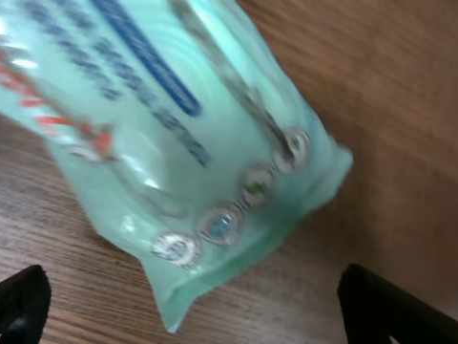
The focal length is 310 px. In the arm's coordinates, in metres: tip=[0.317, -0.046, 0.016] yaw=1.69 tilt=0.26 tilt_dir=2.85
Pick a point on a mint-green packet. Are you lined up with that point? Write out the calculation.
Mint-green packet: at (177, 143)
Going straight down, the gripper lands at: (193, 282)
Offset right in the picture ~ -0.005 m
Offset up in the picture ~ 0.044 m
Picture right, in the arm's axes = (cos(yaw), sin(yaw)) = (cos(1.69), sin(1.69)) = (-0.119, 0.993)
Picture up, in the arm's axes = (-sin(yaw), cos(yaw)) = (-0.993, -0.119)
Move = offset right * picture right + offset up * picture up = -0.005 * (-0.119, 0.993) + 0.044 * (-0.993, -0.119) = (-0.043, -0.010) m
Target = tip + move = (0.317, -0.046) + (-0.043, -0.010) = (0.274, -0.056) m
Length of the move = sqrt((-0.043)**2 + (-0.010)**2) = 0.044 m
Lined up (within 0.02 m)? 0.044 >= 0.02, so no
